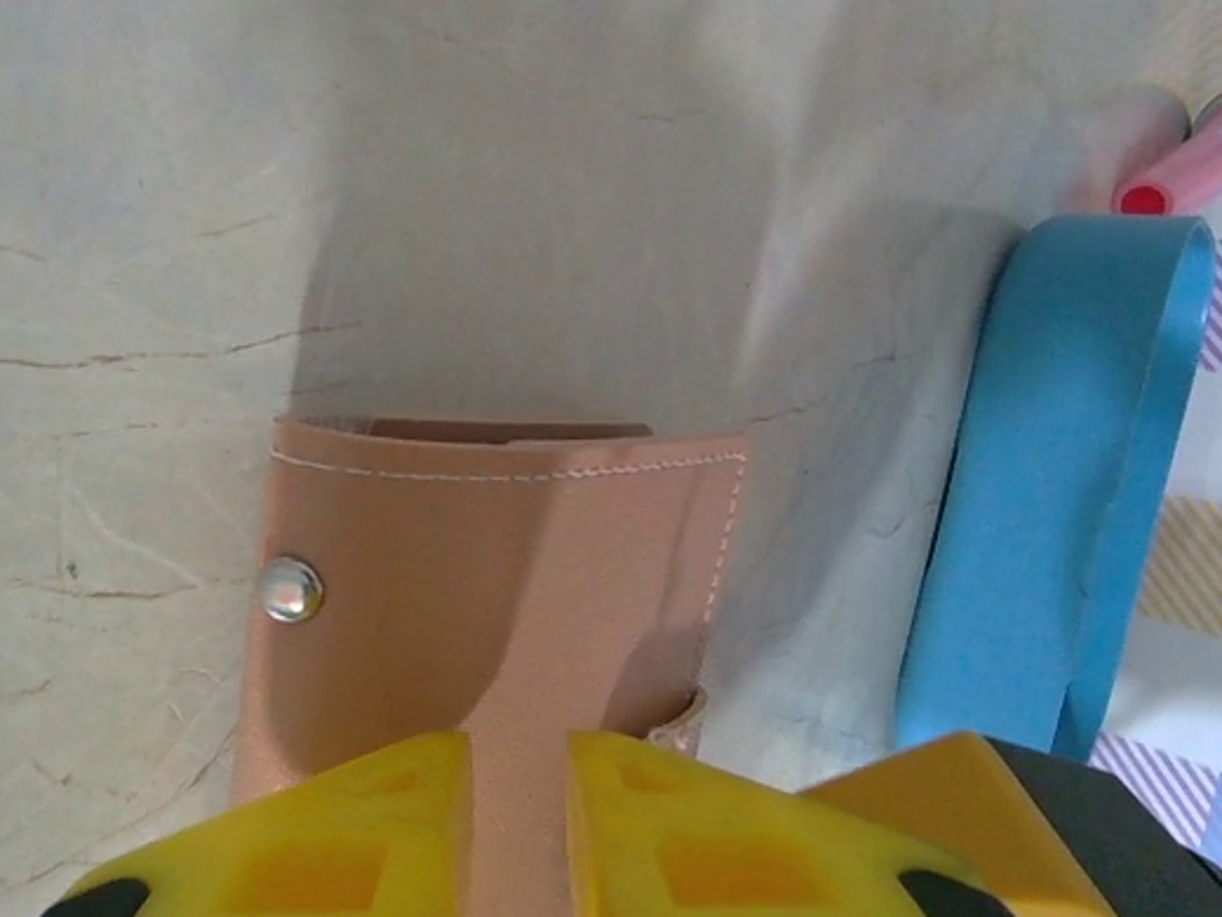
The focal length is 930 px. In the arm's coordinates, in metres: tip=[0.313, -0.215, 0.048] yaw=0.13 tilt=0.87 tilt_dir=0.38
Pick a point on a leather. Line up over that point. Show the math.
Leather: pixel (520, 574)
Where the gripper would land: (440, 739)
Error right in the image ≈ 0.011 m
Error up in the image ≈ 0.017 m
Image right, in the arm's axes = (cos(yaw), sin(yaw)) = (cos(0.13), sin(0.13)) = (0.992, 0.130)
Image up, in the arm's axes = (-sin(yaw), cos(yaw)) = (-0.130, 0.992)
Move = error right × image right + error up × image up = 0.011 × (0.992, 0.130) + 0.017 × (-0.130, 0.992) = (0.009, 0.018) m
Goal = tip + move = (0.313, -0.215) + (0.009, 0.018) = (0.322, -0.197) m
Length of the move = √(0.009² + 0.018²) = 0.02012 m
Lined up before the move (within 0.02 m)? 0.02012 ≥ 0.02, so no
